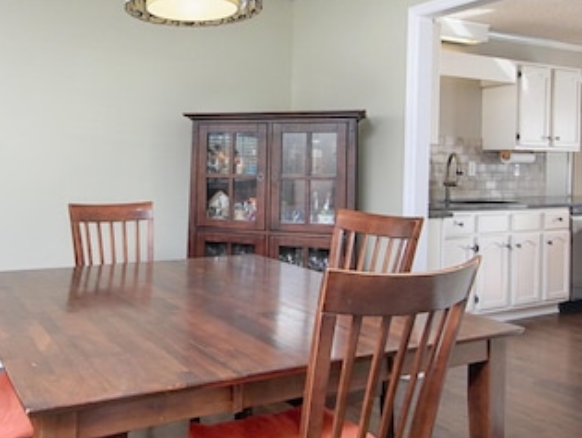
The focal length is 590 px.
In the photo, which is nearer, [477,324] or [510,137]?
[477,324]

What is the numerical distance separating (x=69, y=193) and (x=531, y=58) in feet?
13.8

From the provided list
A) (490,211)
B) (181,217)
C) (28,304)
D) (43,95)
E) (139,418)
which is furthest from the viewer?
(490,211)

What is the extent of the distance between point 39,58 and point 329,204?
187cm

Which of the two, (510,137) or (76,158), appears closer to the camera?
(76,158)

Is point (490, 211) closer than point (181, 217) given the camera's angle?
No

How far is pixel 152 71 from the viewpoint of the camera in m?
3.58

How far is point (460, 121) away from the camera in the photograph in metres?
5.52

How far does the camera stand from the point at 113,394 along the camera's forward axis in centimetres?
115

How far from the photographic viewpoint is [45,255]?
10.7 feet

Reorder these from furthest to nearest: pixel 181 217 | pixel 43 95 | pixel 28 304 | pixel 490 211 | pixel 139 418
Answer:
pixel 490 211, pixel 181 217, pixel 43 95, pixel 28 304, pixel 139 418

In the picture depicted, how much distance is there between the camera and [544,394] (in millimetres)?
3475

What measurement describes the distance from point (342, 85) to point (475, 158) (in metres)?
2.23

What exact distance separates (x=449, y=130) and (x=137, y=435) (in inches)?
153

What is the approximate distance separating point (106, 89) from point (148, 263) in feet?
4.66

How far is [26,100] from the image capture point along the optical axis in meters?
3.12

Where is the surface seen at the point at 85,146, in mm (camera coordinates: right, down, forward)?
(-1225, -428, 3361)

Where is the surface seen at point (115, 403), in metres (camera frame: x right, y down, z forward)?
(-0.35, 0.36, 1.16)

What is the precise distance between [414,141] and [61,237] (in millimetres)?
2077

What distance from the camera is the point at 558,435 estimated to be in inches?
117

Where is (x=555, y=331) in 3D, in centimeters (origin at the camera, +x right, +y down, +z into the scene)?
(183, 78, 480)

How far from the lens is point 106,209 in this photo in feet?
8.39

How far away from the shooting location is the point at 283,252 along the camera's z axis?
360 centimetres
